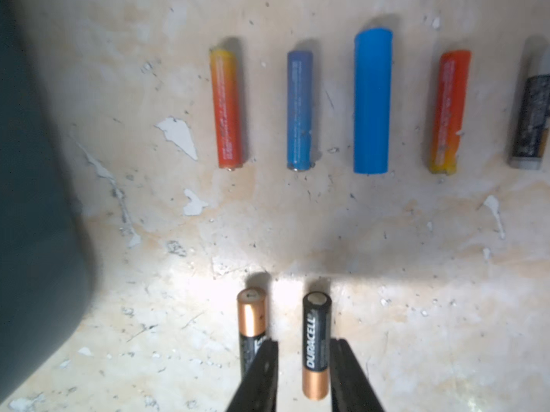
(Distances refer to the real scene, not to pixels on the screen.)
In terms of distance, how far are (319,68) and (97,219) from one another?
121 mm

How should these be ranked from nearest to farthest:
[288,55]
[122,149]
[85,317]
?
[288,55]
[122,149]
[85,317]

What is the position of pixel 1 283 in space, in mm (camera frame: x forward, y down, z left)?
(92, 24, 90)

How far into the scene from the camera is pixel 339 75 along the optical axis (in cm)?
10.5

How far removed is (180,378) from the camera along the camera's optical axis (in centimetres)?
14.5

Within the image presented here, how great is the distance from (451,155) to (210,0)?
0.111 m

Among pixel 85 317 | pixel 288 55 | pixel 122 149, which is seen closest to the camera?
pixel 288 55

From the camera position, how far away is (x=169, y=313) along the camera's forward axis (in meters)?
0.137

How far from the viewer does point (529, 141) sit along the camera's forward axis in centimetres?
9.5

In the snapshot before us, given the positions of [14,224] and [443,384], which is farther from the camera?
[443,384]

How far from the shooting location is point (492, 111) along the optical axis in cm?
10.1

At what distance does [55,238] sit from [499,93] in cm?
19.2

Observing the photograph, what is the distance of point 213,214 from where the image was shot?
0.123 meters

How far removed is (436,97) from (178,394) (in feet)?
0.624

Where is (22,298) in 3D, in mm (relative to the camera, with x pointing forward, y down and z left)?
(98, 31, 90)

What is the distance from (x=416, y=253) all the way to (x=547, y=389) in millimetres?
103

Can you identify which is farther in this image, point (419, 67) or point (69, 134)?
point (69, 134)

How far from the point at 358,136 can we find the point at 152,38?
0.302 feet

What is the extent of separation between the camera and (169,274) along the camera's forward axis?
0.132 meters

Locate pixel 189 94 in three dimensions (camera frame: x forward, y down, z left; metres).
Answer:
(0.113, -0.044, 0.036)

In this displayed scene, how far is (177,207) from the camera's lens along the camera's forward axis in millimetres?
124

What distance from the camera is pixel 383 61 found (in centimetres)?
9.1

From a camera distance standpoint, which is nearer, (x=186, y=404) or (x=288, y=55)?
(x=288, y=55)
